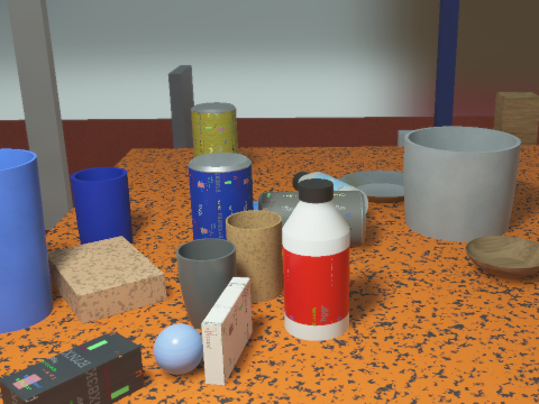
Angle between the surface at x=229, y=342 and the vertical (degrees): 0
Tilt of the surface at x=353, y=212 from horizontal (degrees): 58
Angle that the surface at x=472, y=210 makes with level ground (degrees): 87
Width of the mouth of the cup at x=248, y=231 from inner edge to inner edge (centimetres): 5.2
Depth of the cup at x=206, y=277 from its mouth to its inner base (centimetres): 6.9
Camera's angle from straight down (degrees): 71
